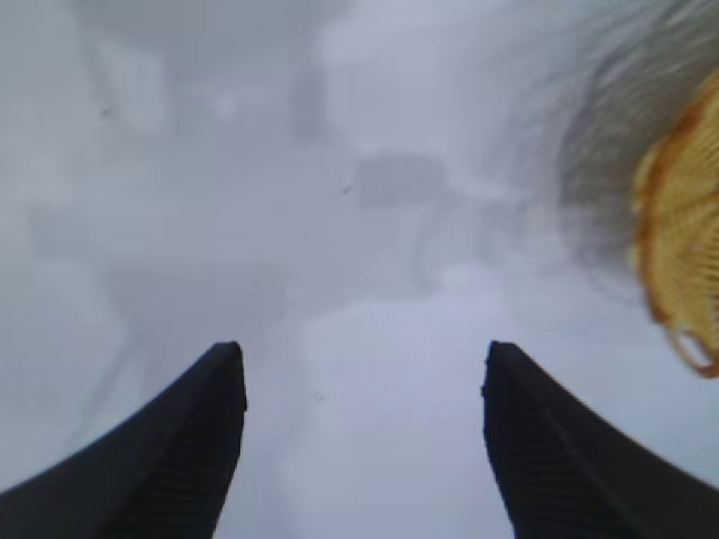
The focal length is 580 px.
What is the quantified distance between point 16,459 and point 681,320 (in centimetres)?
24.9

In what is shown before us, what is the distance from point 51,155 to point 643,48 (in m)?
0.193

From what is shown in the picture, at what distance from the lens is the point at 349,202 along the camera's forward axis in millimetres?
200

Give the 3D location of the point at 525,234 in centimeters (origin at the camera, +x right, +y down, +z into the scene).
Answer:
(5.7, -0.7, 21.0)

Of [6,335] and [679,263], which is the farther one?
[6,335]

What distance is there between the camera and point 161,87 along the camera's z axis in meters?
0.182

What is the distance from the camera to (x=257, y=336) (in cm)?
21.8

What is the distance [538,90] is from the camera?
191 mm

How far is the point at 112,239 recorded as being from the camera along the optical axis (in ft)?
0.655

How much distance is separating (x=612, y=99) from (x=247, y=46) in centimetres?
12.0

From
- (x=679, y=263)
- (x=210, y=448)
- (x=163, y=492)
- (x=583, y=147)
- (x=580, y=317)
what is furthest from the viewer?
(x=580, y=317)

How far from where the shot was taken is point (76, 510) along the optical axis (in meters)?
0.064

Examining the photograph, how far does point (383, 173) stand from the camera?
0.197 metres

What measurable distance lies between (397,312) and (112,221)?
10.5cm

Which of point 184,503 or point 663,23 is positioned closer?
point 184,503

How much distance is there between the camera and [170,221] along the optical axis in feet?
0.651

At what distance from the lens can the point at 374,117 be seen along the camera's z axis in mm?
190

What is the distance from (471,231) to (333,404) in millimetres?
88

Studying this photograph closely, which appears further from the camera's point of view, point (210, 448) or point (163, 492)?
point (210, 448)

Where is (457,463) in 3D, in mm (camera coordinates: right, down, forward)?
(39, 89, 247)

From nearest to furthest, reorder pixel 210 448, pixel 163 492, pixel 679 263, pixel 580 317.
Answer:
pixel 163 492 → pixel 210 448 → pixel 679 263 → pixel 580 317

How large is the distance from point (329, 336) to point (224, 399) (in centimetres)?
11.7

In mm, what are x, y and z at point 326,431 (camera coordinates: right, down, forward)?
(-16, 72, 237)
